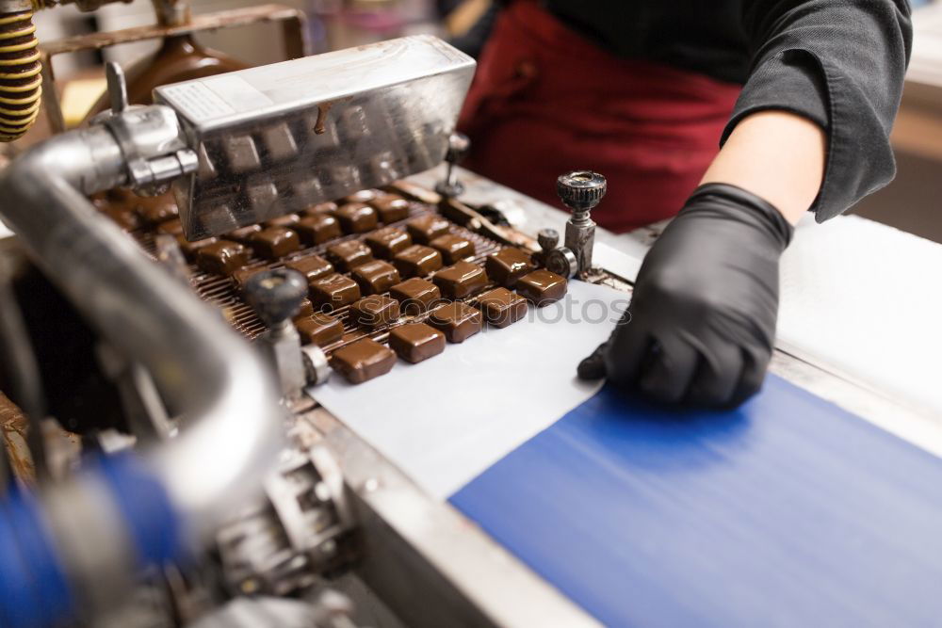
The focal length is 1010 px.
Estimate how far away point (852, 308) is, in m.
0.683
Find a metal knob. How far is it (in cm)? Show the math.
Position in the image: (452, 161)
Edge pixels: (447, 197), (460, 133)
Apparent size = sqrt((460 - 447)**2 + (197 - 133)**2) = 65 px
Physical size ~ 4.8 cm
Distance from the camera = focal length * physical size / apparent size = 1010 * 4.8 / 65 = 74.6 cm
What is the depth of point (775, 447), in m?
0.552
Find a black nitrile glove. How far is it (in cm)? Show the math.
Position in the image: (701, 304)
Edge pixels: (654, 396), (757, 197)
Apparent size = sqrt((757 - 654)**2 + (396 - 197)**2) = 224 px
Physical size ~ 12.6 cm
Distance from the camera = focal length * physical size / apparent size = 1010 * 12.6 / 224 = 56.8 cm
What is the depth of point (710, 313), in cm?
55.5
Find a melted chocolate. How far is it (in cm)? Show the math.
Position in the image: (363, 361)
Edge pixels: (331, 363), (395, 358)
Apparent size = sqrt((395 - 331)**2 + (363 - 358)**2) = 64 px
Physical size ~ 3.8 cm
Distance from the camera = focal length * physical size / apparent size = 1010 * 3.8 / 64 = 60.0 cm
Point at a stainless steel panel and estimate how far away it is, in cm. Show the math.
Position in the image: (313, 129)
Edge pixels: (174, 185), (471, 75)
Apparent size = sqrt((471 - 174)**2 + (185 - 75)**2) = 317 px
Physical size ~ 19.3 cm
Distance from the camera = focal length * physical size / apparent size = 1010 * 19.3 / 317 = 61.5 cm
